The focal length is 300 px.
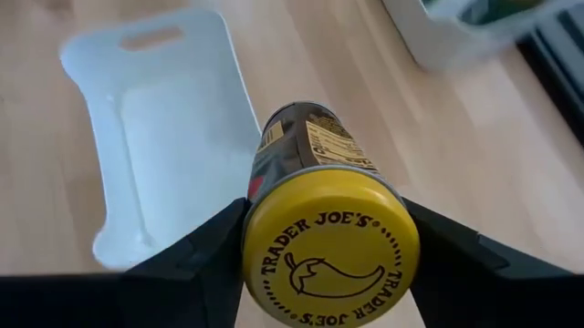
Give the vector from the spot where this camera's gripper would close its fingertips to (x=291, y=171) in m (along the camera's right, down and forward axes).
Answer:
(-0.011, -0.016, -0.026)

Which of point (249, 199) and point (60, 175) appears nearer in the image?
point (249, 199)

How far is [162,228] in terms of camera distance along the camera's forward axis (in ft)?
0.93

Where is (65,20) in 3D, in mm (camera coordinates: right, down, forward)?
(-262, -166, 341)

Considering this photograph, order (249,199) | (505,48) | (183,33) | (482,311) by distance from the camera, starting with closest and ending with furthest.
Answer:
(482,311)
(249,199)
(183,33)
(505,48)

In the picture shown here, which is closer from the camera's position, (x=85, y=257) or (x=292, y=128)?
(x=292, y=128)

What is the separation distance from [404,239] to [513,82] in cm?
36.3

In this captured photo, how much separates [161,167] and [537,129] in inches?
15.96

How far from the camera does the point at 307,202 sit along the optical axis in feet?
0.23

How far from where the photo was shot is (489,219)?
0.982 ft

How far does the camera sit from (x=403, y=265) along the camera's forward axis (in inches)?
3.14

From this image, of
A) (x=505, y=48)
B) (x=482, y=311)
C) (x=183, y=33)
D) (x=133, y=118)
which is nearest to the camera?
(x=482, y=311)

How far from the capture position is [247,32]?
344 millimetres

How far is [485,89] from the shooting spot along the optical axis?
33.5cm

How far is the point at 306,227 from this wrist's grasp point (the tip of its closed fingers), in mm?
36

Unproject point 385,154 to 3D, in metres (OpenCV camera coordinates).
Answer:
(0.099, -0.010, 0.313)

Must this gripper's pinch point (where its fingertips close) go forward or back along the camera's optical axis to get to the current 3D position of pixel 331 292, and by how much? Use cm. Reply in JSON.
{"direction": "back", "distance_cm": 2.7}

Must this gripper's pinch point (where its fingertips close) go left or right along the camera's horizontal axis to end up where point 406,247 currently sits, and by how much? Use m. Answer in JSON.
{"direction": "right", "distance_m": 0.019}

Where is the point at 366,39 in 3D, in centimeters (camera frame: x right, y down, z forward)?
(8.7, -14.5, 34.6)

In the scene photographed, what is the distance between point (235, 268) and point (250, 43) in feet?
1.02

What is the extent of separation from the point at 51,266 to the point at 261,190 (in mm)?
299

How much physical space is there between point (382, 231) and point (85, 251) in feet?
1.00

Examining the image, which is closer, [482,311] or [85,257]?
[482,311]

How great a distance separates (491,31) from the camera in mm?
264

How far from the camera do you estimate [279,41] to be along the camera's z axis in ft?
1.12

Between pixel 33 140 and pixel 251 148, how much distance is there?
0.739 ft

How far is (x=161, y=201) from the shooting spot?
28.9 centimetres
